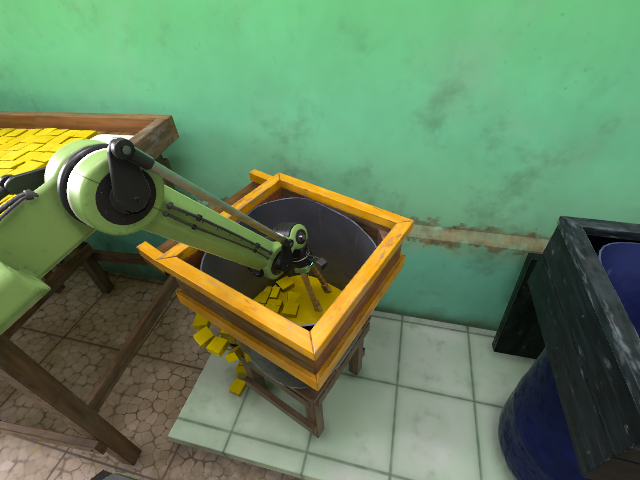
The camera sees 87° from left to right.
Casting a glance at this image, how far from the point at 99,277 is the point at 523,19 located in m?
1.982

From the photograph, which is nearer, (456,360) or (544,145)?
(544,145)

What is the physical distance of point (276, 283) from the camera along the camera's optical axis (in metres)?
1.187

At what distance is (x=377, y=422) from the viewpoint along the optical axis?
1.204 m

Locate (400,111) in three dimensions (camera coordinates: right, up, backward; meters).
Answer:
(0.235, 0.375, -0.981)

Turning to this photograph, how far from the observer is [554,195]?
3.396 ft

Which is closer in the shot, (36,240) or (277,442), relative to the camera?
(36,240)

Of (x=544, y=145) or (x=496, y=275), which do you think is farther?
(x=496, y=275)

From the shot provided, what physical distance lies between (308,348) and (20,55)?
1425mm

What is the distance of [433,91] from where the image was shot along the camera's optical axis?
3.035ft

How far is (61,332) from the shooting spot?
1627 millimetres

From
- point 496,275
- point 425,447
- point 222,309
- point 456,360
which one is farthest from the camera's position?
point 456,360

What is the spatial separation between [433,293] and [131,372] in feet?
4.381

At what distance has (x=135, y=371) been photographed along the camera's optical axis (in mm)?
1458

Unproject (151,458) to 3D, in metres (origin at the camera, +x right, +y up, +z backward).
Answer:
(-0.603, -0.782, -1.205)

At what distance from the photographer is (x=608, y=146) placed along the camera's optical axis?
0.910 m

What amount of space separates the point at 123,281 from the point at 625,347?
2061 millimetres

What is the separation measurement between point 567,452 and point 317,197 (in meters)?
0.893

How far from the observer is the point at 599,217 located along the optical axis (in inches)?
41.21

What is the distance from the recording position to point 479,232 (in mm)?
1186

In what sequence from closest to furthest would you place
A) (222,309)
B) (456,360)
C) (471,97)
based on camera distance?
(222,309) → (471,97) → (456,360)

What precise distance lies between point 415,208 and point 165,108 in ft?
3.072

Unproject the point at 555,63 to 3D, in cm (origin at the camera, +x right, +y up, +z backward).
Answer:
(57.3, 42.9, -81.9)
